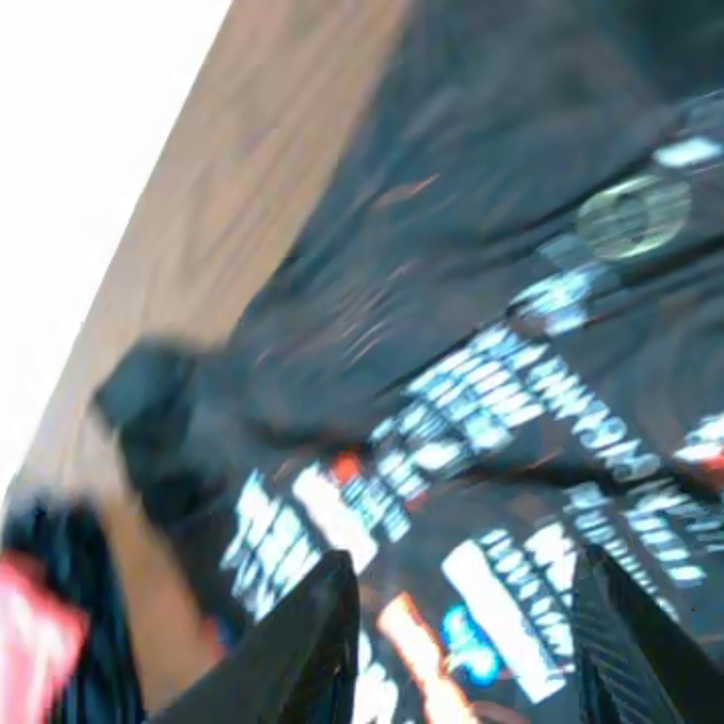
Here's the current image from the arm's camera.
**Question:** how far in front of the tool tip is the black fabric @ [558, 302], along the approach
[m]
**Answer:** Roughly 0.252 m.

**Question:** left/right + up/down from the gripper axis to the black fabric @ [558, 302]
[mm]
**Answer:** To line the gripper up with the black fabric @ [558, 302] in its own frame, it should move 49 mm right and 44 mm down.

